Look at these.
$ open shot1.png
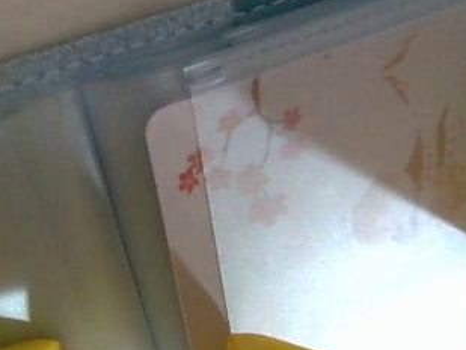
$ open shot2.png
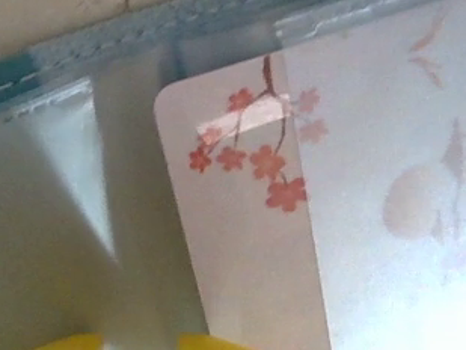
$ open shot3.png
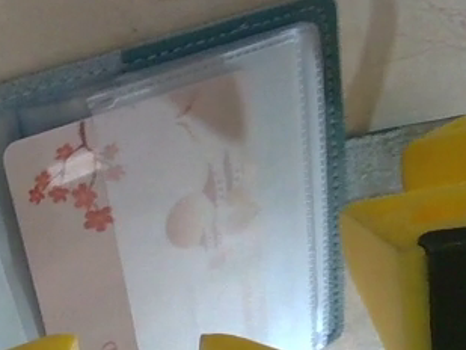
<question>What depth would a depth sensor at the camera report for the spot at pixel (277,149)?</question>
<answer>~149 millimeters</answer>
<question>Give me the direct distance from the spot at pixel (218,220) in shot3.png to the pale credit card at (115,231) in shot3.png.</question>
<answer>~29 millimeters</answer>
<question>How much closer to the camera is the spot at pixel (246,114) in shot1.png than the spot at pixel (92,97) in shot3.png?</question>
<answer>25 millimeters</answer>
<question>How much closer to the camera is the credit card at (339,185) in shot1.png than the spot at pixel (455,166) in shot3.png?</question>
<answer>50 millimeters</answer>
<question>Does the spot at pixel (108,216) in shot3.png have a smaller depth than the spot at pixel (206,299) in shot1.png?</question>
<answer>no</answer>
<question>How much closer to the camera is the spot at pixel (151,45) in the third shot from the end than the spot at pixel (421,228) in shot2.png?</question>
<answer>33 millimeters</answer>
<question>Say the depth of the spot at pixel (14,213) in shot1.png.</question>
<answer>~76 millimeters</answer>
